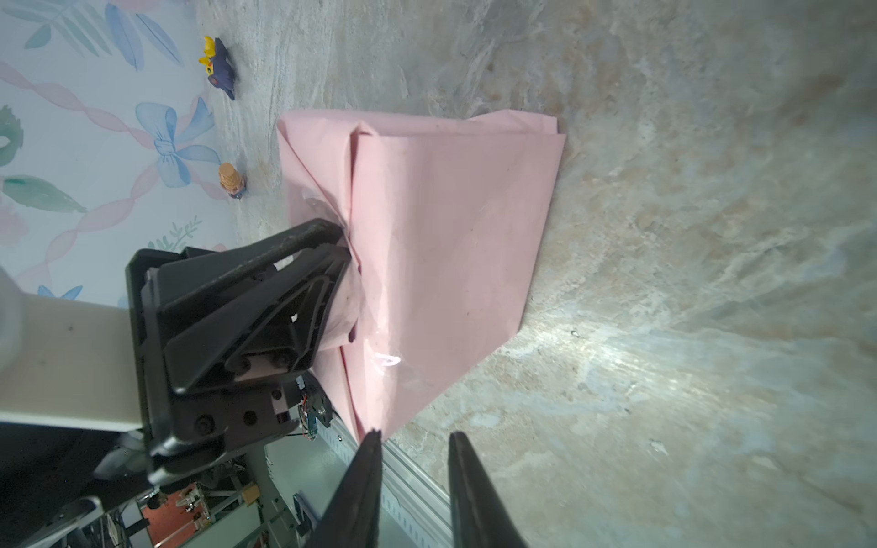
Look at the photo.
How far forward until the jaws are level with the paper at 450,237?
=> about 0.063 m
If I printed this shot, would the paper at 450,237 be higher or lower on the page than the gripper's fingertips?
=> higher
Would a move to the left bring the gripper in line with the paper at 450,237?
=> no
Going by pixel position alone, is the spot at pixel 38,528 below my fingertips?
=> yes
